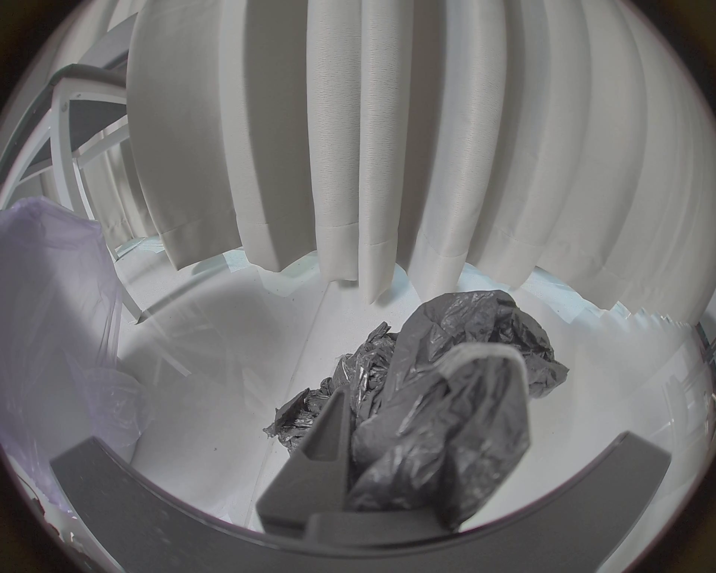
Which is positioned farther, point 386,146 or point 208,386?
point 208,386

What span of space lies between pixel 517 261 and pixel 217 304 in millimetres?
465

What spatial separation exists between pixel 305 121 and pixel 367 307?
266 millimetres

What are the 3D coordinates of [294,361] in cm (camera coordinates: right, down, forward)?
(-7.1, 8.4, 20.4)

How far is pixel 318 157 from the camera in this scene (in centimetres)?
16.5

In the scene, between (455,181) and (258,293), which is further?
(258,293)

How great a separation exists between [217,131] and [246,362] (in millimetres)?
347

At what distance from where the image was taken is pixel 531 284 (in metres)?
0.32

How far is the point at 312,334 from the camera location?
0.766 ft

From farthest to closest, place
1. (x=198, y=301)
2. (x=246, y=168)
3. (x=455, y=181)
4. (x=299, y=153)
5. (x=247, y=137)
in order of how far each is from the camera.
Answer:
(x=198, y=301)
(x=299, y=153)
(x=246, y=168)
(x=247, y=137)
(x=455, y=181)

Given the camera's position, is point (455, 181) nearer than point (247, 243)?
Yes

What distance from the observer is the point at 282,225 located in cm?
25.0

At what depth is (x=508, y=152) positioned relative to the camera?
6.92 inches

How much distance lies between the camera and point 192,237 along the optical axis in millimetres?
283

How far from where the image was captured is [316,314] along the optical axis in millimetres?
258

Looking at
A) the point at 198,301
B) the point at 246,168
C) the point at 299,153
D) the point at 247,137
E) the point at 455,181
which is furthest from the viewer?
the point at 198,301

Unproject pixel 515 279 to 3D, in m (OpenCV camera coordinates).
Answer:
(0.251, -0.010, 0.253)

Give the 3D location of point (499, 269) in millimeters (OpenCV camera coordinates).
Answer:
(221, -27, 259)

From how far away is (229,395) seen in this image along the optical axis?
16.5 cm

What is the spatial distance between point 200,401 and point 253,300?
159mm

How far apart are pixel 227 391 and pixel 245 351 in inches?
2.05

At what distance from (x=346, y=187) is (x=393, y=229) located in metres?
0.06

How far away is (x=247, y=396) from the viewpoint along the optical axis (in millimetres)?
168
